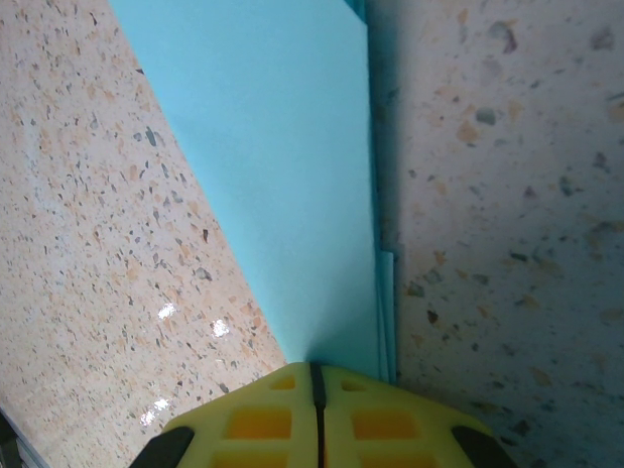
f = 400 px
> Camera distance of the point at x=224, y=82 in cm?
7.9
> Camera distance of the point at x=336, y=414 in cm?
6.6
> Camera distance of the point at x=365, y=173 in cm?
6.8
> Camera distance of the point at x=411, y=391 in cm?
7.9
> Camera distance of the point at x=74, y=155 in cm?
12.9
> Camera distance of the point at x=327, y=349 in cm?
8.5
